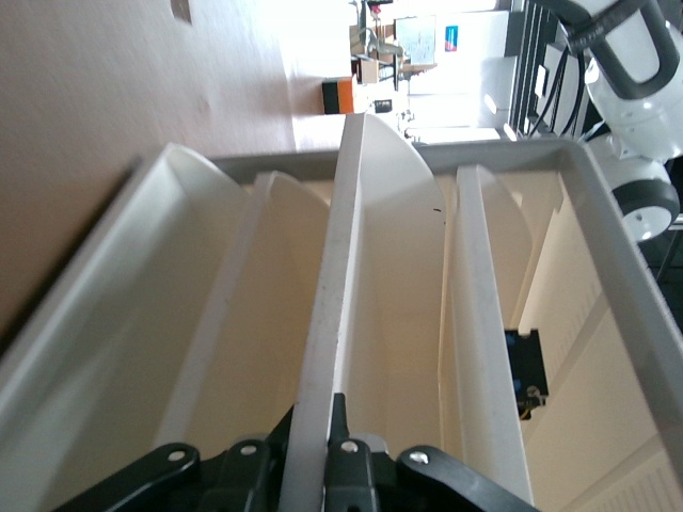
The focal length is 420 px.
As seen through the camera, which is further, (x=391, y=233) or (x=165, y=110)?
(x=165, y=110)

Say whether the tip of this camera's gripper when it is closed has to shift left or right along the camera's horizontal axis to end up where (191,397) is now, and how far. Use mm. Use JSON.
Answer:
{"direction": "left", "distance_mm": 56}

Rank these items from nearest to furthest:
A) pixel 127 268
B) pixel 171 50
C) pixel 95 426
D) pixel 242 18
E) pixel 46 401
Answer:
pixel 46 401 → pixel 95 426 → pixel 127 268 → pixel 171 50 → pixel 242 18

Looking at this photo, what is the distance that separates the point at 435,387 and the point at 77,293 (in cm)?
26.4

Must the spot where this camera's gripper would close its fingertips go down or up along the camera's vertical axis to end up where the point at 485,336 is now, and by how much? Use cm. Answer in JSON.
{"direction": "up", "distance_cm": 2.9}

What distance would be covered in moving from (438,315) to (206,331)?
0.175m

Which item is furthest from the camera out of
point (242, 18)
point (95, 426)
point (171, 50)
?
point (242, 18)

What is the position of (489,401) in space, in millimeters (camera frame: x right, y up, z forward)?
(56, -55, 161)

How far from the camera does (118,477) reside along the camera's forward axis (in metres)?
0.103

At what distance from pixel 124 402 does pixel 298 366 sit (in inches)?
4.22

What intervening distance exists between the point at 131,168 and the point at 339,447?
23.1 centimetres

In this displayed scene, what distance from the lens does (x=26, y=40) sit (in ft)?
0.633

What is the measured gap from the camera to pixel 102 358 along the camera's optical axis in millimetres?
214

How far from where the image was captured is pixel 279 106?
564 millimetres

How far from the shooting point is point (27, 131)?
193 millimetres

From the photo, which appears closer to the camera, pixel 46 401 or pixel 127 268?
pixel 46 401

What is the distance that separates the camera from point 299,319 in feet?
0.969

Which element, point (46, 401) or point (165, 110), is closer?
point (46, 401)

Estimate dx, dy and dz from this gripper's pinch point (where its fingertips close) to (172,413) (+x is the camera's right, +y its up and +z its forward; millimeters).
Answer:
(-62, -2, 9)

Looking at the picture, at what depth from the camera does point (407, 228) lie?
25.8 centimetres

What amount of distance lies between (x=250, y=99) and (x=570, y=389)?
16.34 inches

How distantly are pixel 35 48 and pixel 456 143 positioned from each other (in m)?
0.229

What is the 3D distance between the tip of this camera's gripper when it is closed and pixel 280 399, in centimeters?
9.7

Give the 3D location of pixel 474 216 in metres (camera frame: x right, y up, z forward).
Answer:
(0.072, 0.025, 0.229)

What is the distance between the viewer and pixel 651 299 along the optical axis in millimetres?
177

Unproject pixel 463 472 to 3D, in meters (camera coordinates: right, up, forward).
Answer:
(0.030, -0.054, 0.104)

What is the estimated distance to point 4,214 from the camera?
182 millimetres
